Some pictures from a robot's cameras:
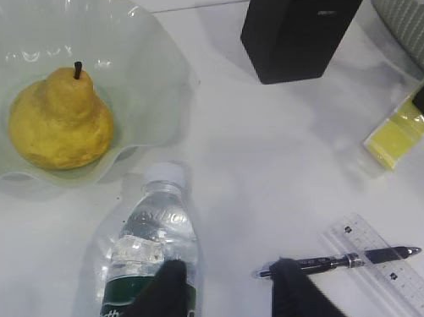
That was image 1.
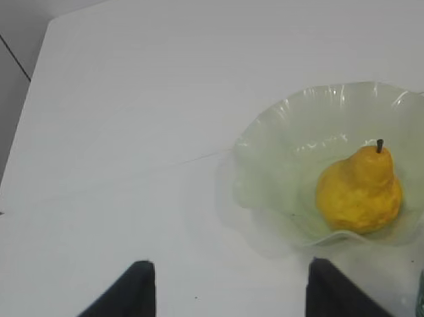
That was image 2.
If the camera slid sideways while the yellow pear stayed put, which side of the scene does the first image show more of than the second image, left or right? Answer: Right.
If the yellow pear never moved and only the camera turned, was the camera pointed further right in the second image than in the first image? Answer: No.
